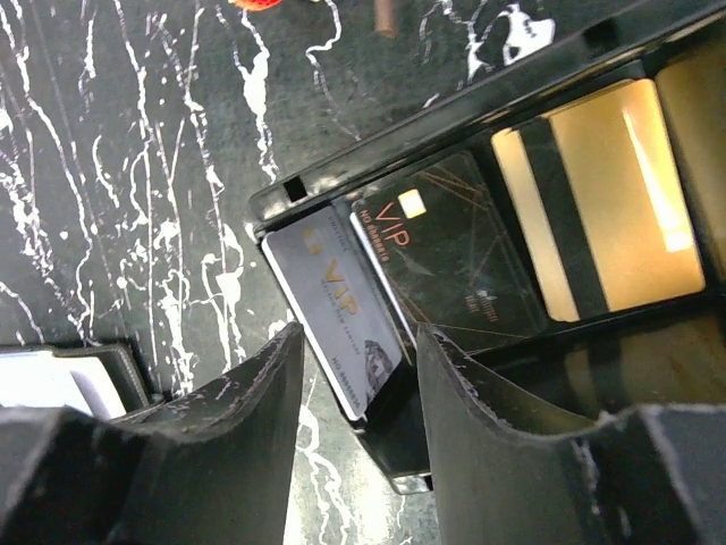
Q: how wide would u say the black VIP credit card @ (x=437, y=244) is
No need to be exact.
A: ~6 cm
Q: What's your best estimate of how long the black VIP credit card @ (x=437, y=244) is? No need to be exact.
A: ~9 cm
Q: Estimate how far from the lens the black VIP credit card @ (x=437, y=244) is. No need to be exact.
A: ~20 cm
Q: Roughly how far is the black VIP credit card @ (x=437, y=244) from the thin credit card @ (x=313, y=261) in the actual scene? No need to be exact.
A: ~6 cm
